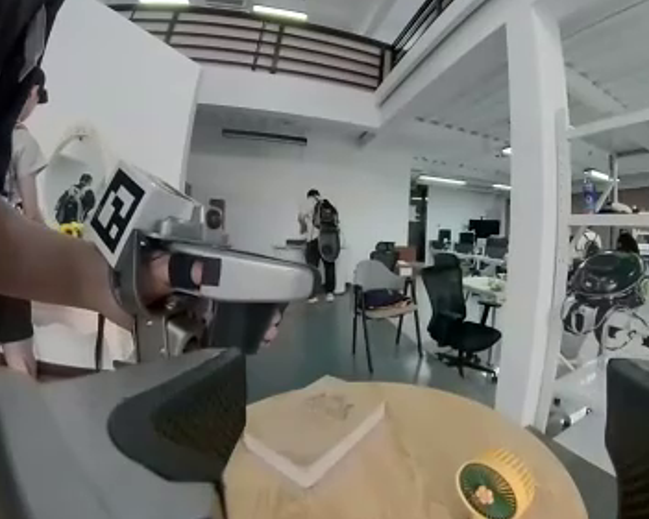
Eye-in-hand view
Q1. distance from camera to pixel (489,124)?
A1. 3.04 meters

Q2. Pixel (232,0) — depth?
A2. 4.59 meters

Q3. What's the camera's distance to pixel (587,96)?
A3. 1.58 meters

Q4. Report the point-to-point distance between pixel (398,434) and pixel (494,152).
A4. 4.54 meters

